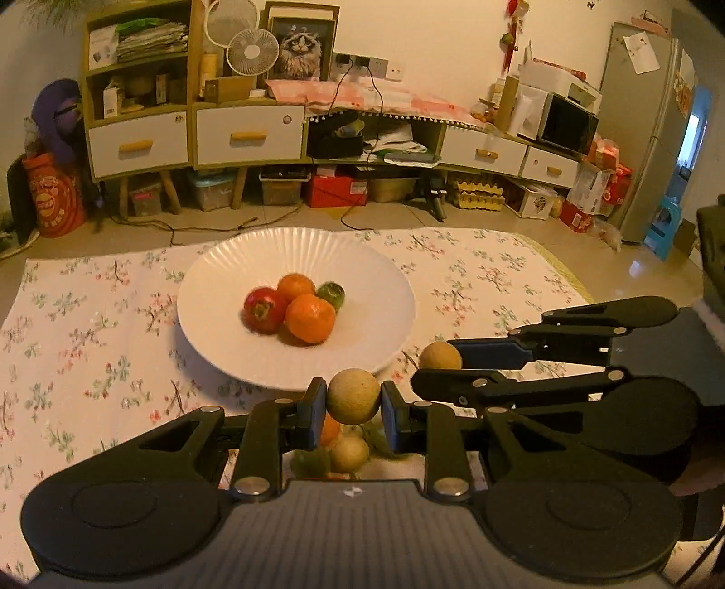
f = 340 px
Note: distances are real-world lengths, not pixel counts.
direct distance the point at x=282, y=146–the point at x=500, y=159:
0.946 m
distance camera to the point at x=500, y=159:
1.300 m
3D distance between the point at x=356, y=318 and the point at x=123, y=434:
0.229 m
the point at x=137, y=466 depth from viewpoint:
0.058 m
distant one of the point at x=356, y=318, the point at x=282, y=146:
The point at x=282, y=146
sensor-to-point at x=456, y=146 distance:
1.209 m
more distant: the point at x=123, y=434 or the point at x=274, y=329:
The point at x=274, y=329
